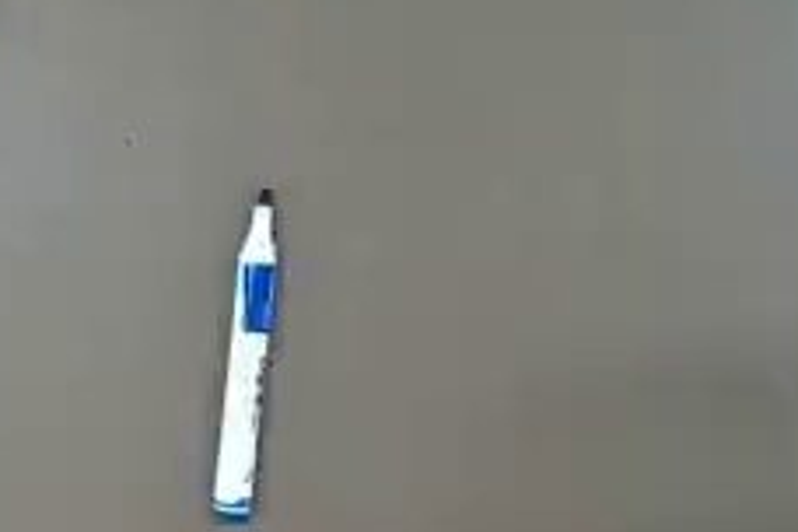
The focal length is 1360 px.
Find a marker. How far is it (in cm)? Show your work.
Pixel: (260, 260)
Edge pixels: (231, 519), (266, 192)
Apparent size = √((266 - 231)² + (519 - 192)²) = 329 px
Actual size ≈ 13.5 cm
Distance from the camera = focal length × actual size / apparent size = 1360 × 13.5 / 329 = 55.8 cm
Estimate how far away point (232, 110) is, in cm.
55.5
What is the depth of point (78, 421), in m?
0.575
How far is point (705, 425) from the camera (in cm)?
56.4
